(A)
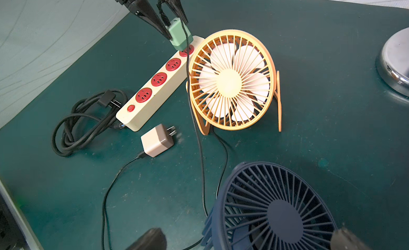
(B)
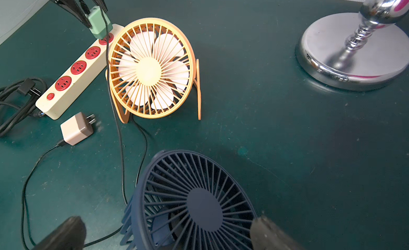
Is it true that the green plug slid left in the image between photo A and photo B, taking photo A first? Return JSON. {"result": "yes"}
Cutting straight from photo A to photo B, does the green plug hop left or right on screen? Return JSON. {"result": "left"}
